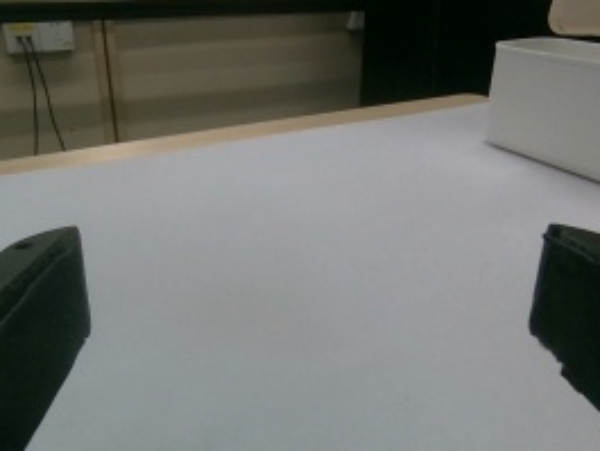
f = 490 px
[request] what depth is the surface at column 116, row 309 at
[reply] About 24.9 cm.
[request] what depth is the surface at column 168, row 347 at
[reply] About 22.9 cm.
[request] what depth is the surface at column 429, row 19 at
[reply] About 134.8 cm.
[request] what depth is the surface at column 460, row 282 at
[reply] About 29.1 cm.
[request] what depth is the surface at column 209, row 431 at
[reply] About 19.2 cm.
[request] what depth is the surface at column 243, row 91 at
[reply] About 170.3 cm.
